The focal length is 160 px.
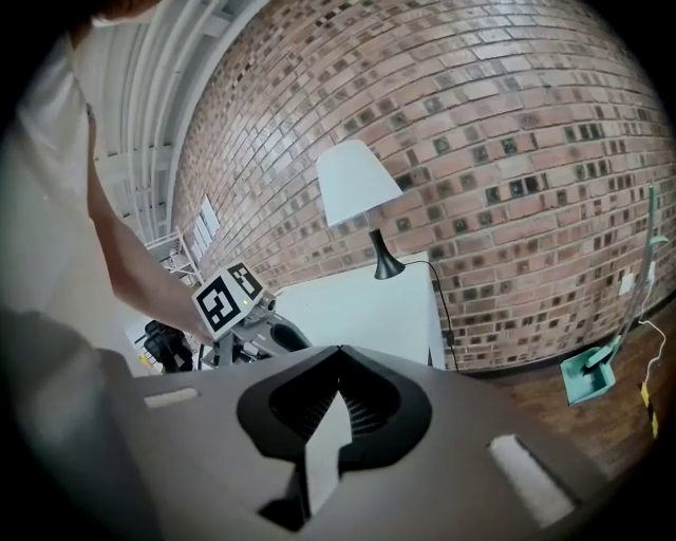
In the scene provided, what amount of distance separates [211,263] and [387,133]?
1875mm

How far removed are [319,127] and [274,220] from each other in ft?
1.523

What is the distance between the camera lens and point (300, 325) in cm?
40.1

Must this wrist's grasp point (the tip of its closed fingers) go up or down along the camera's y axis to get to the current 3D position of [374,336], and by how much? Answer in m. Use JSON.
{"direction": "down", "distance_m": 0.062}

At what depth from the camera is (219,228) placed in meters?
1.063

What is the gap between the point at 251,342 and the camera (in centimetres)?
16.8

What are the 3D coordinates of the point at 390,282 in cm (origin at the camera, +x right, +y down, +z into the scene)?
(13.4, 3.6, 41.0)

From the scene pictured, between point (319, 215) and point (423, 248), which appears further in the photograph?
point (319, 215)

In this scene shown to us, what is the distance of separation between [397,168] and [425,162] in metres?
0.083

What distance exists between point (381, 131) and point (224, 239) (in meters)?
1.249

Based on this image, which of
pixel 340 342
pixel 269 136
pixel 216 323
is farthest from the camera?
pixel 269 136

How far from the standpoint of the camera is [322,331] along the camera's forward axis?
1.108 ft

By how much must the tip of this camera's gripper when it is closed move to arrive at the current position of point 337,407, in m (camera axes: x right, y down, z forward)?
(0.005, 0.117, 0.054)

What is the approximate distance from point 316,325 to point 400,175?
0.487 m

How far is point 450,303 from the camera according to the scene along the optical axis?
1.694 ft

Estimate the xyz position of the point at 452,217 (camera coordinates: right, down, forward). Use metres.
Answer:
(0.338, -0.155, 0.407)

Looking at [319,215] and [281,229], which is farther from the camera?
[281,229]

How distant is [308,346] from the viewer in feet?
0.766

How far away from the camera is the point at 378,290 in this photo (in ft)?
1.320

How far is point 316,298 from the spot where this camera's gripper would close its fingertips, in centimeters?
43.7

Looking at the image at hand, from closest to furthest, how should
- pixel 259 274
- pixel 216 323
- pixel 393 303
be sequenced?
pixel 216 323 → pixel 393 303 → pixel 259 274

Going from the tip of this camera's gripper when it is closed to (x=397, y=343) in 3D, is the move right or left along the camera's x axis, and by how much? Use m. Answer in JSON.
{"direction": "right", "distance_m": 0.094}

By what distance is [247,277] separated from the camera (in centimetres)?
20.6

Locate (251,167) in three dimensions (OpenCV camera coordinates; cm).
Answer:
(-44.0, -51.0, 66.7)

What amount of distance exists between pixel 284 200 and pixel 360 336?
0.645 metres

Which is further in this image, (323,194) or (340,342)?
(323,194)

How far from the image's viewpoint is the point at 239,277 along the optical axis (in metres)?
0.185
